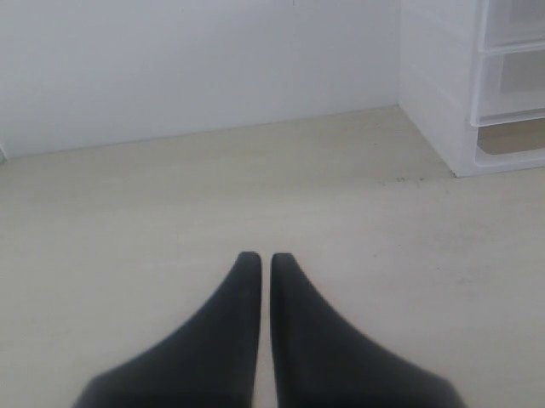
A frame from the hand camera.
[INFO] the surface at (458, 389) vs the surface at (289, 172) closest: The surface at (458, 389)
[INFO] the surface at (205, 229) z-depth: 46.1 centimeters
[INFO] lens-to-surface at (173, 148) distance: 66.1 centimeters
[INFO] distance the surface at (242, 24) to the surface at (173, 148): 21.6 centimeters
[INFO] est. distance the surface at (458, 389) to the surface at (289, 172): 31.8 centimeters
